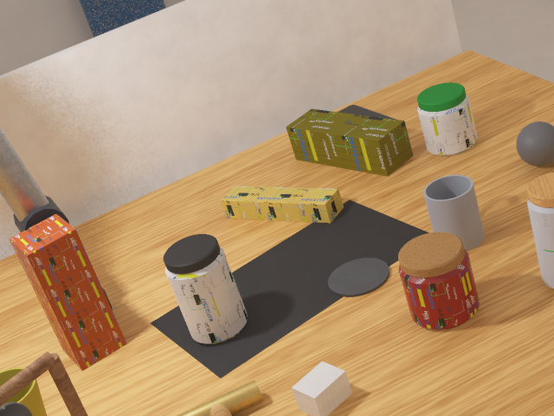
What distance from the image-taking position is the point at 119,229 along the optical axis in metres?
1.727

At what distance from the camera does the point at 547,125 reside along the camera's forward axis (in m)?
1.473

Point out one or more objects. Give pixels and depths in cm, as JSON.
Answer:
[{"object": "box", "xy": [68, 290], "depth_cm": 133.6}]

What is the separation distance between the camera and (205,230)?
163.3 cm

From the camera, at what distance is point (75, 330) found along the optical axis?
1358 millimetres

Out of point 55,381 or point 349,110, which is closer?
point 55,381

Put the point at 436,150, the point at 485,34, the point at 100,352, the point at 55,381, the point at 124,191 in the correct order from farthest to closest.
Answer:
the point at 485,34 → the point at 124,191 → the point at 436,150 → the point at 100,352 → the point at 55,381

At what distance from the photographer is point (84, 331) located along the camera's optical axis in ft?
4.478

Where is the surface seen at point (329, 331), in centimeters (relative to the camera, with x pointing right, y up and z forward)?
(6.8, -15.9, 129.6)

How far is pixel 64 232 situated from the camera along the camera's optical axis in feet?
4.319

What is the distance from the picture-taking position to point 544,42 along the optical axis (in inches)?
159.78

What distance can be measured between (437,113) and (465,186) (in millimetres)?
231

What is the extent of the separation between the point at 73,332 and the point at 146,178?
0.554m

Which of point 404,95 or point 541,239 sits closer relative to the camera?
point 541,239

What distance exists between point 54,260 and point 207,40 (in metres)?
0.643

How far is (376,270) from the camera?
137.8cm

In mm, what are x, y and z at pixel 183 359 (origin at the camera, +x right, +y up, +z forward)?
(-125, -201, 1336)

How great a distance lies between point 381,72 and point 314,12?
0.634ft
